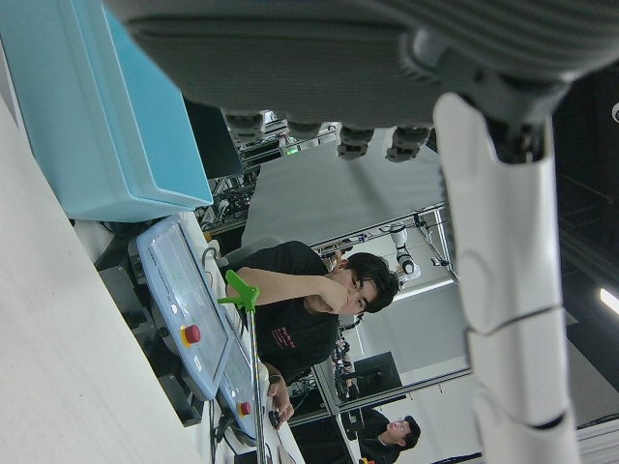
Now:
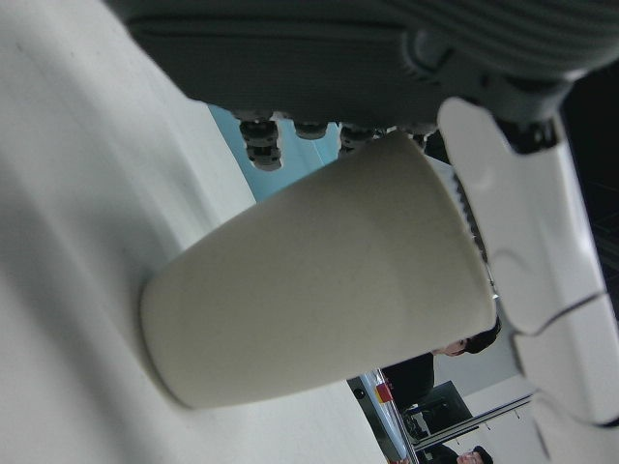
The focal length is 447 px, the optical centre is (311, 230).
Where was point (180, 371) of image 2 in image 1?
out of view
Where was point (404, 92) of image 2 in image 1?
on the gripper
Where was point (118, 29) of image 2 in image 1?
out of view
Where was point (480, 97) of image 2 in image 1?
on the gripper
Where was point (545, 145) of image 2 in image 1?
on the gripper
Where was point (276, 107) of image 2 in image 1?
on the gripper
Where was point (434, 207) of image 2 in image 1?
out of view
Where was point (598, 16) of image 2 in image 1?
on the gripper
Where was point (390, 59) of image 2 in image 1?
on the gripper
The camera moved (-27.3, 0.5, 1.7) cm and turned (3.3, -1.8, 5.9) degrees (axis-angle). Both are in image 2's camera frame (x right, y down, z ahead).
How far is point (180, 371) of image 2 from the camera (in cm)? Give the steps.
Match in image 1: out of view, so can't triangulate
Depth by eye ~ 11.1 cm
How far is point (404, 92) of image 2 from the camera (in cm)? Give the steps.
Match in image 1: it moves with the camera, so can't triangulate
Depth by eye ~ 8.6 cm
